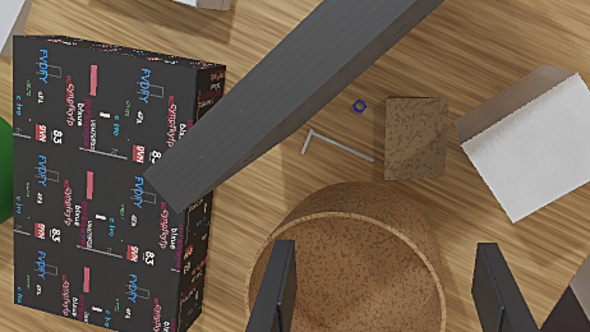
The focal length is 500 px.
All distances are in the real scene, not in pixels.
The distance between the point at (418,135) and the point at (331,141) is 0.071 meters.
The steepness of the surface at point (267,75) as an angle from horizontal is 0°.
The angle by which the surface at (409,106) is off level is 22°.
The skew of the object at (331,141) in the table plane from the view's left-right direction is 21°.
